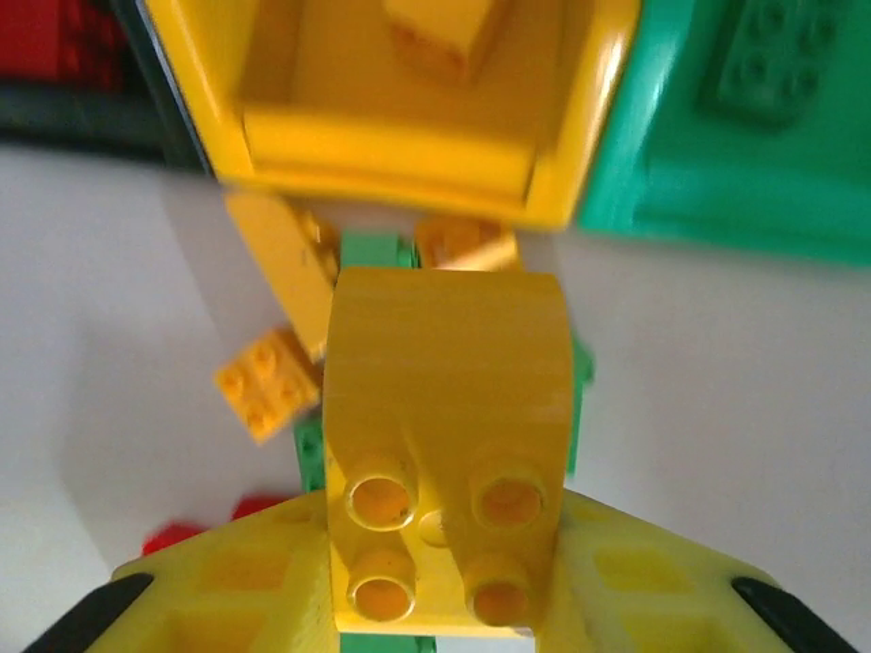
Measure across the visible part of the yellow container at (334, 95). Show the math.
Actual size ≈ 12.0 cm
Opposite edges: (192, 114), (604, 114)
Apparent size = 604 − 192 = 412 px
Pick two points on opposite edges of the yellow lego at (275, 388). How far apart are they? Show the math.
Actual size ≈ 3.0 cm
Opposite edges: (247, 348), (294, 415)
Apparent size = √((294 − 247)² + (415 − 348)²) = 82 px
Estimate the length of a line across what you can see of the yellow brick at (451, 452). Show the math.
Actual size ≈ 3.2 cm
Opposite edges: (325, 449), (565, 455)
Apparent size = √((565 − 325)² + (455 − 449)²) = 240 px
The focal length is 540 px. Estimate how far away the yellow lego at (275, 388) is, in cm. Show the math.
Depth = focal length × actual size / apparent size = 540 × 3.0 / 82 = 19.8 cm
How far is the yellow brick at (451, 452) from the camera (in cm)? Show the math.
Depth = focal length × actual size / apparent size = 540 × 3.2 / 240 = 7.2 cm
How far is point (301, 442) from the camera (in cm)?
19.8
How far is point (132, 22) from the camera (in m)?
0.141
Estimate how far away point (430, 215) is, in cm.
20.3
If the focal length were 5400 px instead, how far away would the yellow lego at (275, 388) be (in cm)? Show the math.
Depth = focal length × actual size / apparent size = 5400 × 3.0 / 82 = 197.6 cm
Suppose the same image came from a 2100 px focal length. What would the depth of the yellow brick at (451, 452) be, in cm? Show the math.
Depth = focal length × actual size / apparent size = 2100 × 3.2 / 240 = 28.0 cm
